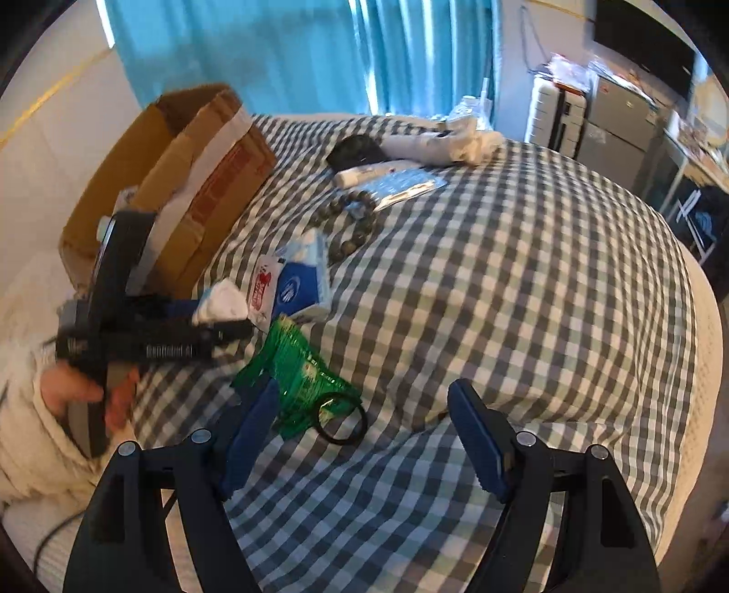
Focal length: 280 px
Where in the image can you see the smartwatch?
This image doesn't seem to have a smartwatch in it.
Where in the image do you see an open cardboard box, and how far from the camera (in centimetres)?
x=182, y=183, 21 centimeters
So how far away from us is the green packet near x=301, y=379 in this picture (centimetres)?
19 centimeters
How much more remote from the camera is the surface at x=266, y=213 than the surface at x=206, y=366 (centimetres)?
11 centimeters
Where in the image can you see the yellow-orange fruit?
I don't see the yellow-orange fruit anywhere in the frame.
